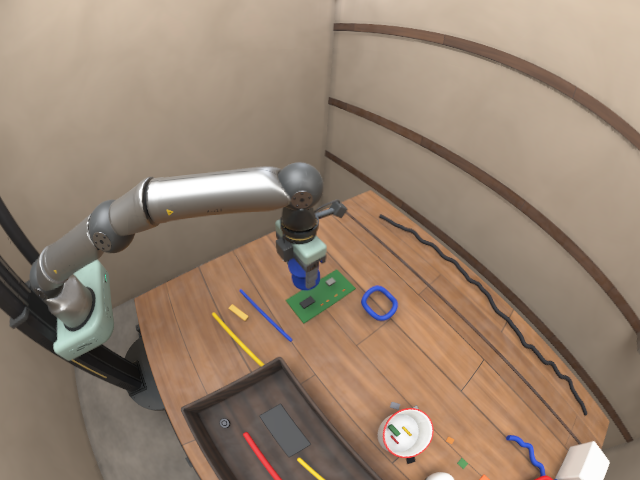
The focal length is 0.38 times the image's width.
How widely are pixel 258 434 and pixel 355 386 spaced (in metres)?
0.256

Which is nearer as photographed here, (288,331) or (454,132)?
(288,331)

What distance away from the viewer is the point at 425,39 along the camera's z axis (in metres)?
0.728

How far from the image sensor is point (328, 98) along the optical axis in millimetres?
1407

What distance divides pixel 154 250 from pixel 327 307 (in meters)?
1.257

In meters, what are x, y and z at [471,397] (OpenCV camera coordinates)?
(0.404, 0.420, 0.469)

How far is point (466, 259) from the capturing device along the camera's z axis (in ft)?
3.538

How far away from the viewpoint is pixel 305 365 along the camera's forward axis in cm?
54.7

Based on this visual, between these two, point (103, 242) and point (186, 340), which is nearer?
point (103, 242)

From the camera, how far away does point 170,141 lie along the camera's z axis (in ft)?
3.283

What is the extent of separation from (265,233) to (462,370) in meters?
1.618

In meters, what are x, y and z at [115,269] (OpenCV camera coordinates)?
(-1.301, 0.188, 1.167)

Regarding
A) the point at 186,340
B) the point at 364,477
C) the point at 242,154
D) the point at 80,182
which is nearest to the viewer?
the point at 364,477

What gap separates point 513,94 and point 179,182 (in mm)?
1048

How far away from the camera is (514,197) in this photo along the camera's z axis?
0.753m

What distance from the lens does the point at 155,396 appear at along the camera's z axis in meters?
0.791

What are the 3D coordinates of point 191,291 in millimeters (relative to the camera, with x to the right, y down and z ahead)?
(-393, 157, 666)

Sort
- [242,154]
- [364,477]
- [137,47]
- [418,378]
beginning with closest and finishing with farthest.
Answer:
[364,477]
[418,378]
[137,47]
[242,154]

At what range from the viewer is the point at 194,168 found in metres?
1.184

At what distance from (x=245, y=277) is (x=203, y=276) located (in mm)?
141

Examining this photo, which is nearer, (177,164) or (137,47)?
(137,47)

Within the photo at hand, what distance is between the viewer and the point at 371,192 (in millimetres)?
1055

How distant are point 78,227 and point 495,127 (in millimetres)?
1280
